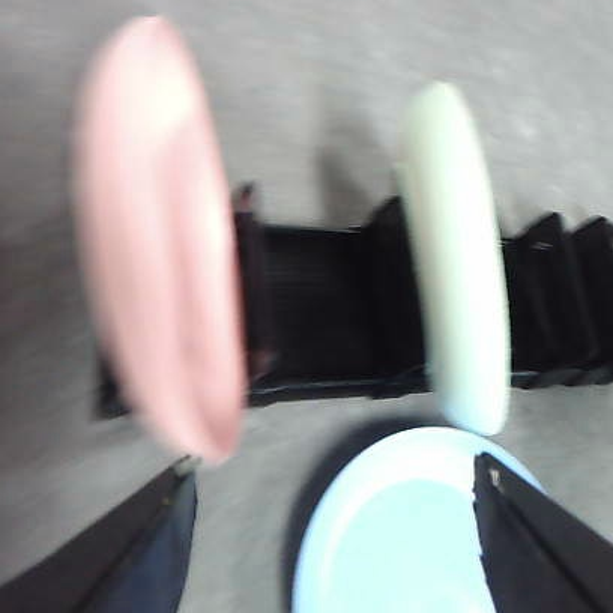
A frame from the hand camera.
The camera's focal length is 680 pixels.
To reach the blue plate @ (400, 555), the hand has to go right.
In the left-right direction, the green plate @ (458, 245) is displaced from the claw by five centimetres right.
The straight-line distance between the gripper tips and the rack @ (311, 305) is thirty-two centimetres.
